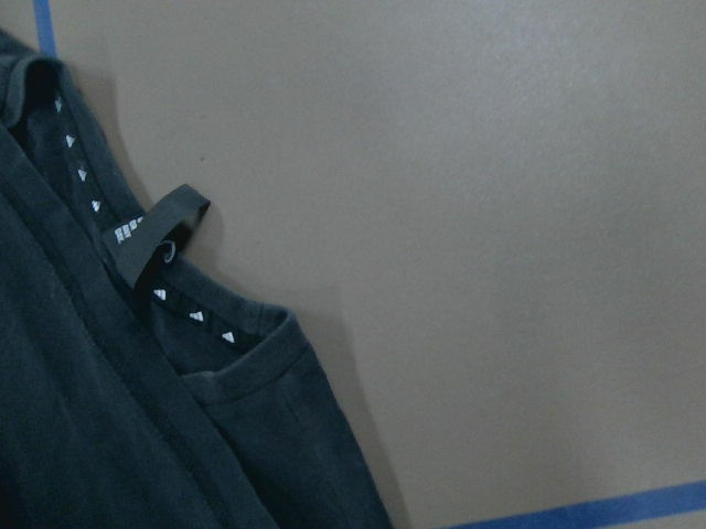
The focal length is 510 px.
Between the spot at pixel (39, 364) and the spot at pixel (662, 259), the one closer to the camera is the spot at pixel (662, 259).
Judging by eye, the spot at pixel (424, 17) is 23 cm from the camera.
The camera is separated from the spot at pixel (255, 375) by 21 cm.
